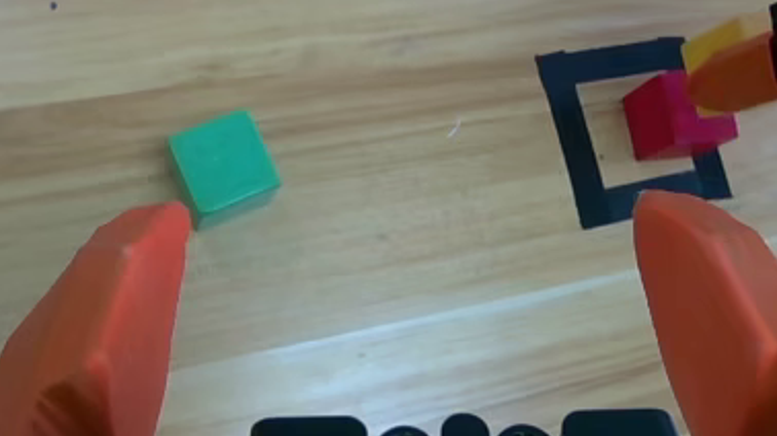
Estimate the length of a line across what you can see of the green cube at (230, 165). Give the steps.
Real size: about 4.1 cm
Opposite edges: (180, 184), (265, 152)
Size in pixels = sqrt((265 - 180)^2 + (184 - 152)^2) = 91 px
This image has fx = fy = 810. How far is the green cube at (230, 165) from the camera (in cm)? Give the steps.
Depth = focal length * real size / size in pixels = 810 * 4.1 / 91 = 36.5 cm
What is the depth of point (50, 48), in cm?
40.5
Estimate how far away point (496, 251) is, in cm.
43.2
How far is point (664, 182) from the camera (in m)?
0.47
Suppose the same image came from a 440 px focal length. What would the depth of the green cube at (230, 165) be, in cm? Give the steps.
Depth = focal length * real size / size in pixels = 440 * 4.1 / 91 = 19.8 cm
